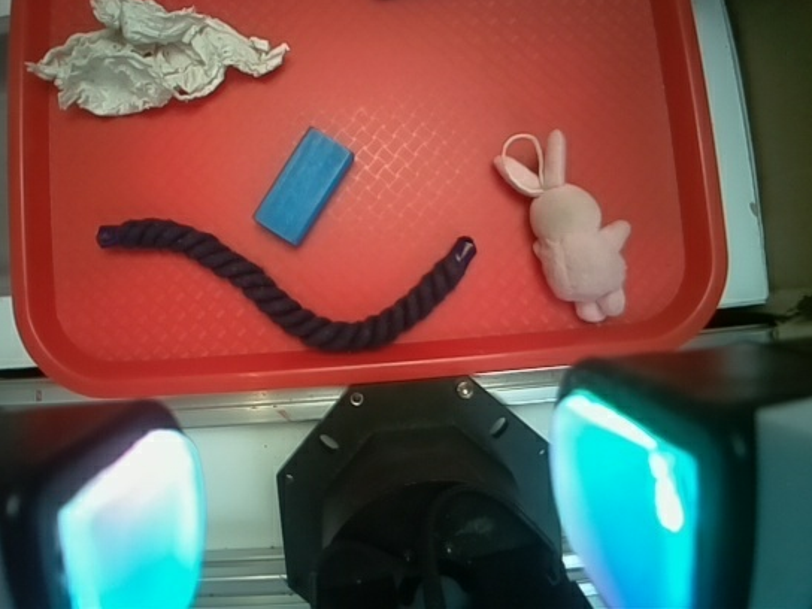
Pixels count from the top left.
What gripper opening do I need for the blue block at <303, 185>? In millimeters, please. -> roughly 29 mm
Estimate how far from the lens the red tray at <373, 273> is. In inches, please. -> roughly 11.2 in
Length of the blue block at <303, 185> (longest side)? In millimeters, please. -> roughly 62 mm
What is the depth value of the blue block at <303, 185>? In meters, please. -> roughly 0.274 m
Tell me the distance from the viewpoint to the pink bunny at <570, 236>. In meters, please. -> roughly 0.261 m
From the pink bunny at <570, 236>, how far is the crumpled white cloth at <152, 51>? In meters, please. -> roughly 0.259 m
